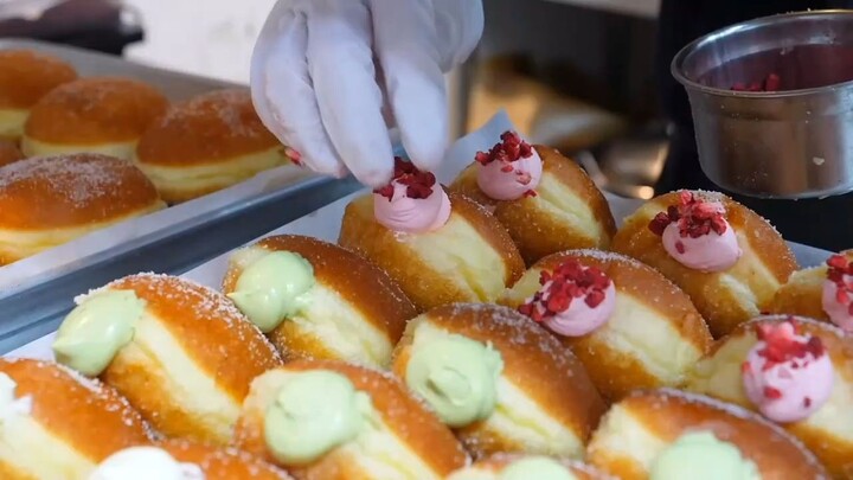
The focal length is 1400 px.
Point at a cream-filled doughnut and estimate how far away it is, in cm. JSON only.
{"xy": [167, 352], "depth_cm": 62.1}
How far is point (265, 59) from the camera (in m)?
0.723
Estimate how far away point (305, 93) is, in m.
0.700
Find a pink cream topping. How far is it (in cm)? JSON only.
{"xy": [787, 372], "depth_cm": 57.2}
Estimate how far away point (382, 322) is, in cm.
66.9
